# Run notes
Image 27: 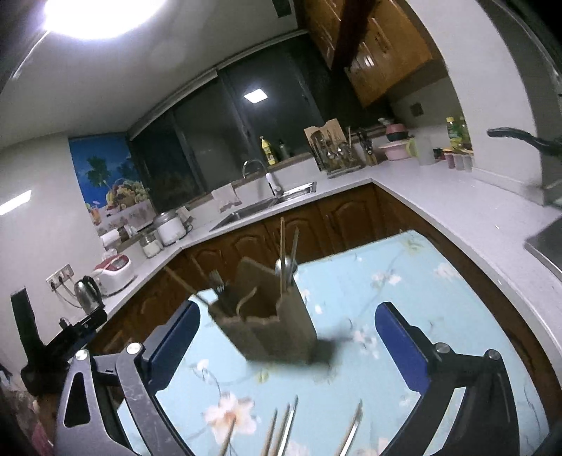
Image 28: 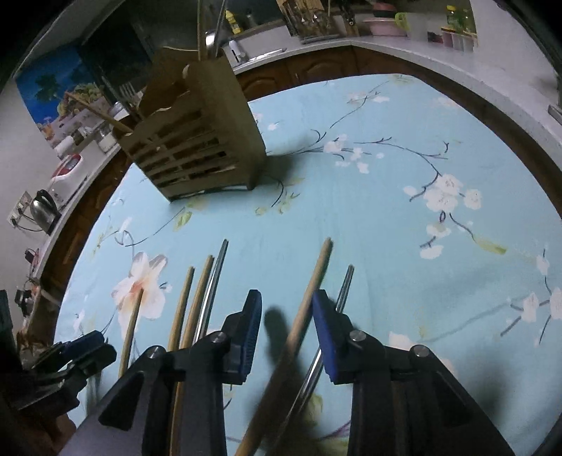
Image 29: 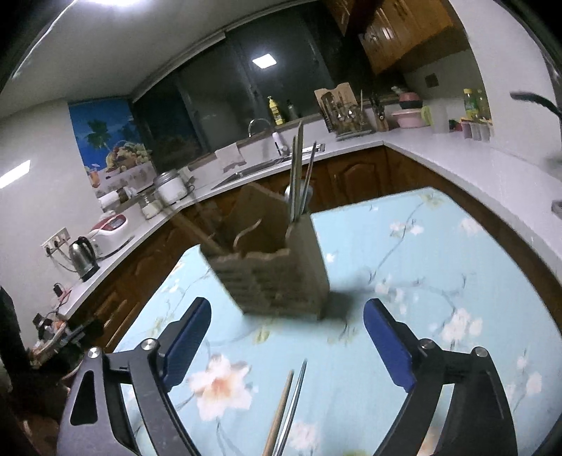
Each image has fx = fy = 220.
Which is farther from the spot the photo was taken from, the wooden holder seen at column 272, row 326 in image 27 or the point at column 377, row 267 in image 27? point at column 377, row 267 in image 27
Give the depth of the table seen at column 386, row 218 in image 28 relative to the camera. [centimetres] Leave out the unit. 14.4
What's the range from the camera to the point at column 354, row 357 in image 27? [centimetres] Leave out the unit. 29.8
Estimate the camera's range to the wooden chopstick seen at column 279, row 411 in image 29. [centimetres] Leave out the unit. 18.1
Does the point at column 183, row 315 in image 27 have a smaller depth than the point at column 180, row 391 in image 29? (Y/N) Y.
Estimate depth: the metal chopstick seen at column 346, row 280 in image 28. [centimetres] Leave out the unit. 12.9
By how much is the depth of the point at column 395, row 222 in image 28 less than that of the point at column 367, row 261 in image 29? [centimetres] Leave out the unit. 20.5
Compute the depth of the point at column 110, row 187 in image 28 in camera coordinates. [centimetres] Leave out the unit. 91.8
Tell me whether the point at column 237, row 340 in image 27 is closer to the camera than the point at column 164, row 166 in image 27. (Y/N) Y.
